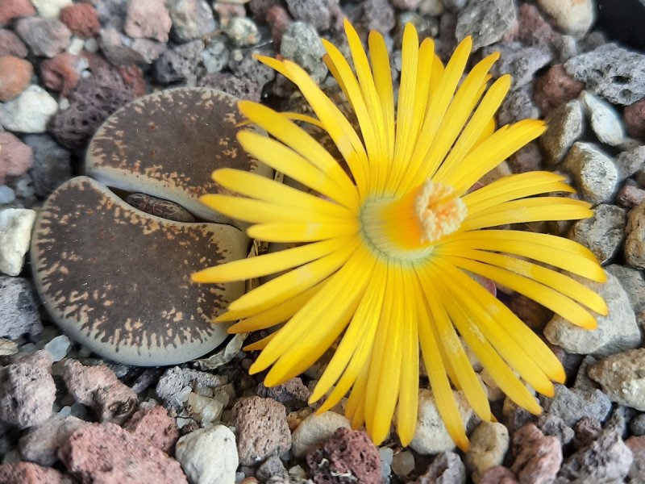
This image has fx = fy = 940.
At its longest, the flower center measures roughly 1.0 cm.
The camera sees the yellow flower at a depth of 9.3 cm.
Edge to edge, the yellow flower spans 4.2 cm.
